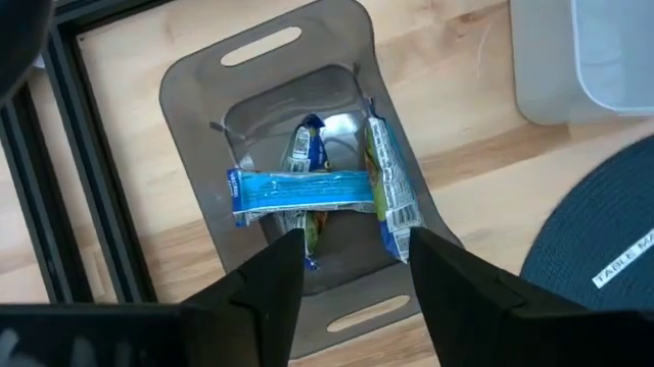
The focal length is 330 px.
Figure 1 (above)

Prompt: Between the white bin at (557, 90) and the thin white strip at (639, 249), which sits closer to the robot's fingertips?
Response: the white bin

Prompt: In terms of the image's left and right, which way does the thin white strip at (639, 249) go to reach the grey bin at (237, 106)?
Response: left

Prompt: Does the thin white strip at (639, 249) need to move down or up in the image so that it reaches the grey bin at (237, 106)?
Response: up

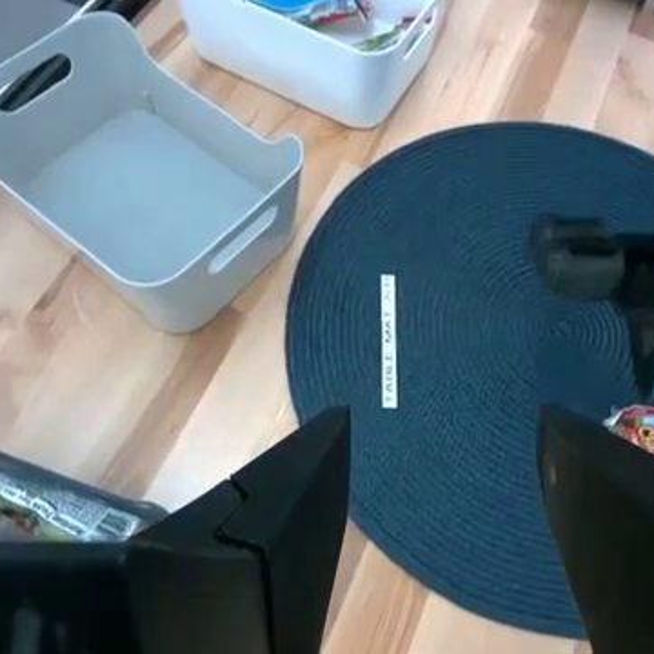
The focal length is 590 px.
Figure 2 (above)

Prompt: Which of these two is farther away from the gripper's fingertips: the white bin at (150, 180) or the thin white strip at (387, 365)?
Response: the white bin

